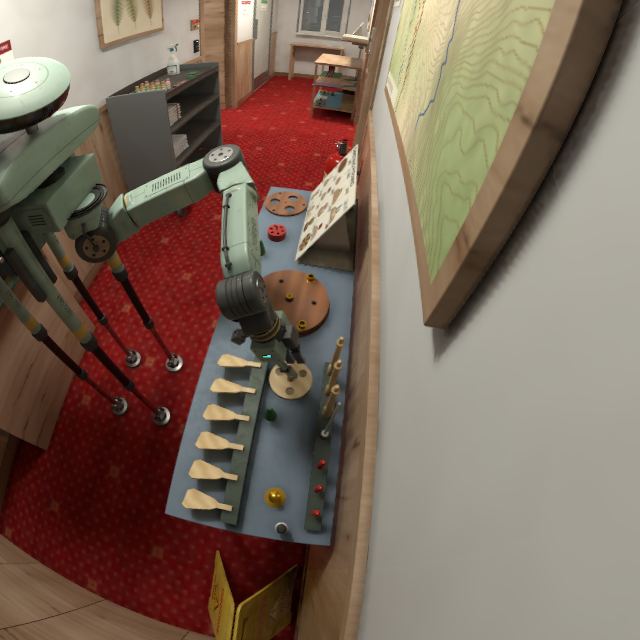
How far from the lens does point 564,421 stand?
0.122 m

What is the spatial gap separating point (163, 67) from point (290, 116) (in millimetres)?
2075

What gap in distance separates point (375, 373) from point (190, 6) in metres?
3.425

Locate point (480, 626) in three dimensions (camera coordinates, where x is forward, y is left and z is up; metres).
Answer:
(0.115, -0.101, -0.193)

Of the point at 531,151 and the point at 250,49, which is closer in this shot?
the point at 531,151

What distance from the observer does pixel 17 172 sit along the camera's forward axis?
1.107ft

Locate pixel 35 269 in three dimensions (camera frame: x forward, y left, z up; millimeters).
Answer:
(521, 656, 116)

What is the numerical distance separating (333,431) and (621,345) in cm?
69.8

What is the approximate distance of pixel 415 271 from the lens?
433 mm

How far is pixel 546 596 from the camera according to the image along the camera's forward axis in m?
0.084

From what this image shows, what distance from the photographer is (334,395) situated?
0.623 metres

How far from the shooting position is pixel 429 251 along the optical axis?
308 mm

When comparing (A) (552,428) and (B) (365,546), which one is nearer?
(A) (552,428)

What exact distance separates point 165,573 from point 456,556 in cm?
145.3

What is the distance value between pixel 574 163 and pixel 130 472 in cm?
171.0

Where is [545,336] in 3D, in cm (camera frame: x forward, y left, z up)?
(15.0, -12.9, -0.9)

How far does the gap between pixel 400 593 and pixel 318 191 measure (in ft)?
4.065

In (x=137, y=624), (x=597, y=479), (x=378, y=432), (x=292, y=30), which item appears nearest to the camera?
(x=597, y=479)

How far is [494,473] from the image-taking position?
17.0 cm

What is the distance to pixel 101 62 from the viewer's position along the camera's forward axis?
118.1 cm

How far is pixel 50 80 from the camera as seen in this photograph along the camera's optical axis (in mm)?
324

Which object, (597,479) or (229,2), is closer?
(597,479)

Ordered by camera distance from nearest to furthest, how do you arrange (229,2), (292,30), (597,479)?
(597,479), (229,2), (292,30)
